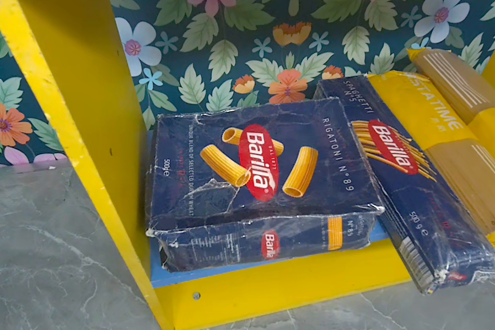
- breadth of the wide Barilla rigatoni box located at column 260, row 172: 7.8 inches
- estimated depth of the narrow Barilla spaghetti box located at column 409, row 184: 12.9 inches
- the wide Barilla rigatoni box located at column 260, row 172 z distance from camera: 12.3 inches
